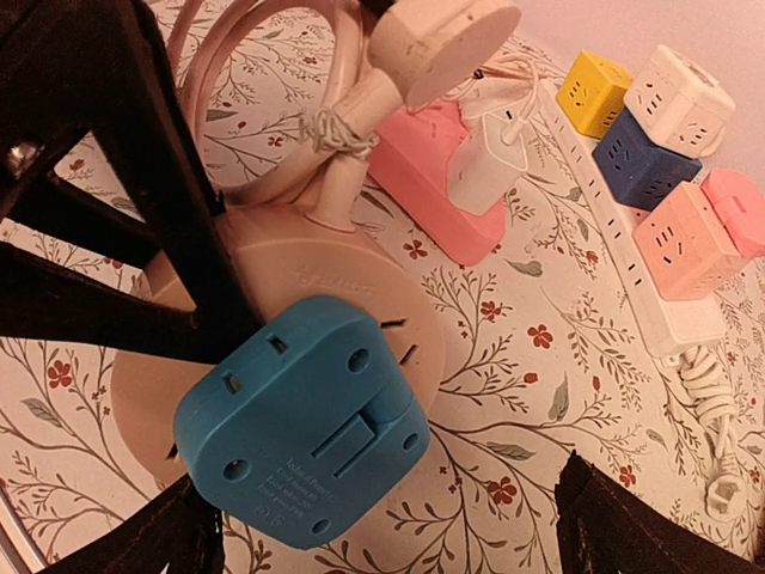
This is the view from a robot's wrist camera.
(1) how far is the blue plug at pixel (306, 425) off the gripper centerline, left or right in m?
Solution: Left: 0.018 m.
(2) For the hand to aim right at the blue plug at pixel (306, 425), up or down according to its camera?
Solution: Up.
